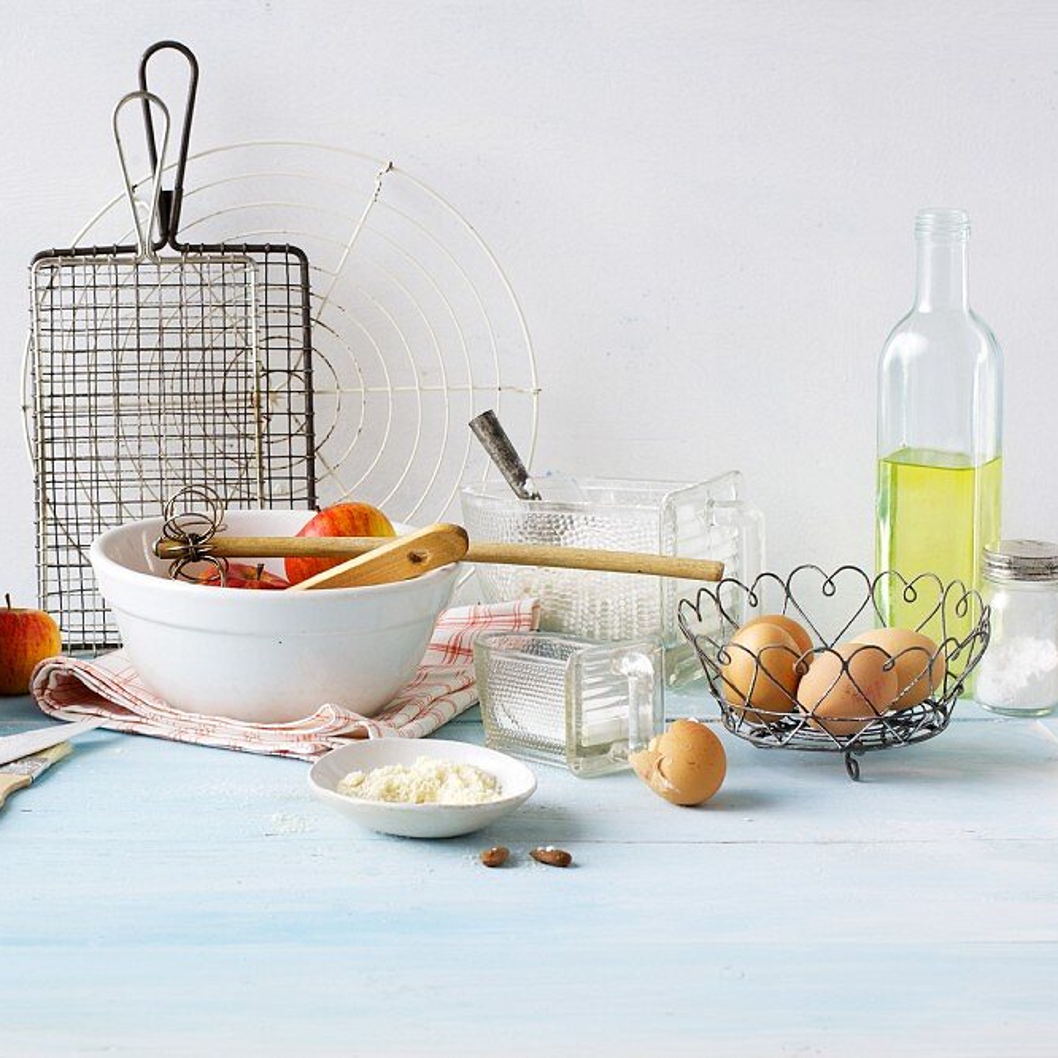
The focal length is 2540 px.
Is the spot at pixel (1011, 599) out past 2 meters from the camera? no
Tell me which of the wire egg basket and the glass bottle of oil sits nearer to the lens. the wire egg basket
Is the spot at pixel (712, 310) nearer the camera than the striped kitchen towel, or is it the reverse? the striped kitchen towel
depth of the white mixing bowl
Answer in meters. roughly 1.48 meters
I'm wondering how far the white mixing bowl at (262, 629) is from the wire egg basket at (836, 663). Answer in meters. roughly 0.33 meters
is the camera less than 0.8 meters away from the spot at pixel (814, 334) no
What's the range from the camera to the spot at pixel (629, 417)? Answer in meters. roughly 1.90 meters
Measure the striped kitchen towel at (289, 739) to the glass bottle of oil at (939, 432), straight line. Answer in meters. roughly 0.49 meters
